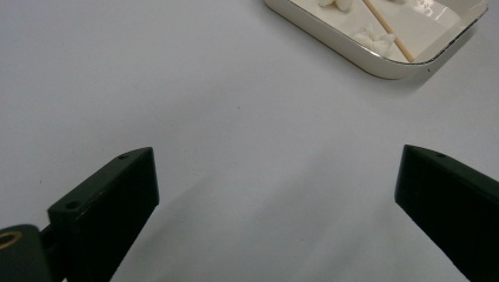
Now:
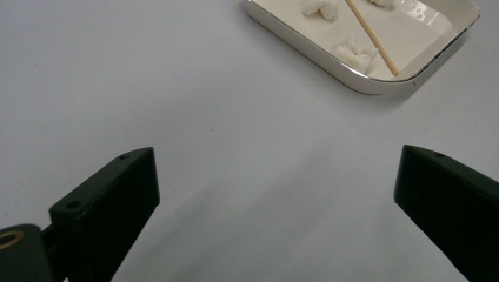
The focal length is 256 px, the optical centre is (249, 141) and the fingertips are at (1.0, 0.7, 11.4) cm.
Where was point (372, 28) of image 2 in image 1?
[385, 19]
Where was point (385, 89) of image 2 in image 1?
[402, 74]
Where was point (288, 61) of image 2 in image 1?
[308, 47]
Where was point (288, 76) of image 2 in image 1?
[309, 61]
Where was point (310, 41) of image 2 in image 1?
[330, 26]
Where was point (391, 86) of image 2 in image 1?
[408, 70]
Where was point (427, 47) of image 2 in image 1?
[438, 39]
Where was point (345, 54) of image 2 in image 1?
[363, 40]
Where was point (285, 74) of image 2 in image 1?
[305, 59]
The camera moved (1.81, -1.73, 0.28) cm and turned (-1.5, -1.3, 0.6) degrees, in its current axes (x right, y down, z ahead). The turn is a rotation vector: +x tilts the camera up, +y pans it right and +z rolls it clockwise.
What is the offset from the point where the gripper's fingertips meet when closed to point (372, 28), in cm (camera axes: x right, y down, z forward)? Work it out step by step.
Match in image 1: (385, 19)
Lens distortion: small
With the camera's turn undone = (385, 19) rotated by (1.5, 1.3, -0.6) degrees = (393, 8)
Disparity in x = 393 − 372 = 21 px
Pixels from centre = 393 − 249 = 144 px
Depth = (focal length × move right − pixels from centre × move ahead) ÷ disparity = (256 × 1.81 − 144 × 0.28) ÷ 21 = (463.36 − 40.32) ÷ 21 = 423.04 ÷ 21 = 20.1 cm
Right of the camera = (x − centre x) × depth ÷ focal length = (372 − 249) × 20.1 ÷ 256 = 9.7 cm
Down from the camera = (y − centre y) × depth ÷ focal length = (28 − 141) × 20.1 ÷ 256 = -8.9 cm
Offset = (right, down, depth) − fingertips = (9.7, -8.9, 20.1) − (1.0, 0.7, 11.4) = (8.7, -9.6, 8.7) cm
Between the fingers? no
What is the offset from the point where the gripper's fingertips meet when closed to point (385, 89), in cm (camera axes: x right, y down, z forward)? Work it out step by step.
Match in image 1: (402, 74)
Lens distortion: small
With the camera's turn undone = (402, 74) rotated by (1.5, 1.3, -0.6) degrees = (410, 64)
Disparity in x = 410 − 385 = 25 px
Pixels from centre = 410 − 249 = 161 px
Depth = (focal length × move right − pixels from centre × move ahead) ÷ disparity = (256 × 1.81 − 161 × 0.28) ÷ 25 = (463.36 − 45.08) ÷ 25 = 418.28 ÷ 25 = 16.7 cm
Right of the camera = (x − centre x) × depth ÷ focal length = (385 − 249) × 16.7 ÷ 256 = 8.9 cm
Down from the camera = (y − centre y) × depth ÷ focal length = (89 − 141) × 16.7 ÷ 256 = -3.4 cm
Offset = (right, down, depth) − fingertips = (8.9, -3.4, 16.7) − (1.0, 0.7, 11.4) = (7.9, -4.1, 5.3) cm
Between the fingers? no
